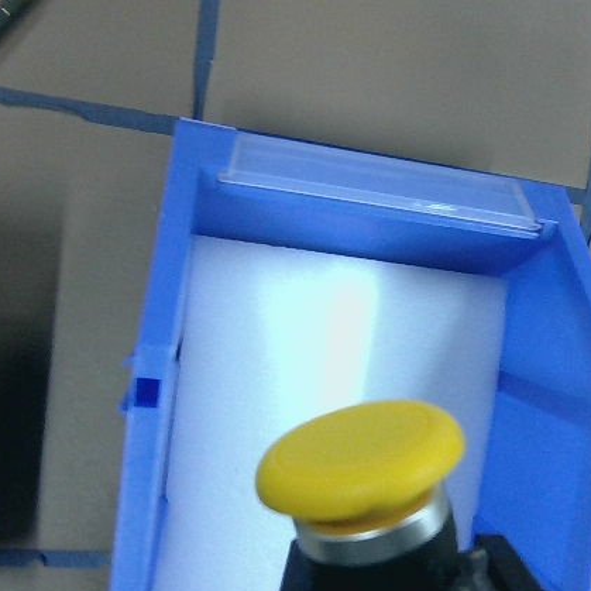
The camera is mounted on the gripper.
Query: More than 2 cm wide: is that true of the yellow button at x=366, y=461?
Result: yes
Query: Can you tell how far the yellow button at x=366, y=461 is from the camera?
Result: Close to 14 cm.
